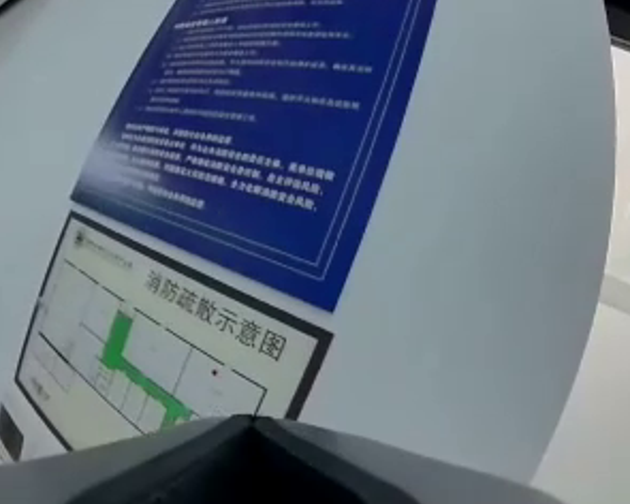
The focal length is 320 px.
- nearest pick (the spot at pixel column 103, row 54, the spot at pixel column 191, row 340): spot at pixel column 191, row 340
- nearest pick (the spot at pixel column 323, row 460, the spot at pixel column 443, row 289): spot at pixel column 323, row 460
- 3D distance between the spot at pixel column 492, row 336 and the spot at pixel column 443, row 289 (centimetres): 3.7
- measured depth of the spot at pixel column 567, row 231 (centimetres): 16.6
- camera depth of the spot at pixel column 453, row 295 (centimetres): 17.6
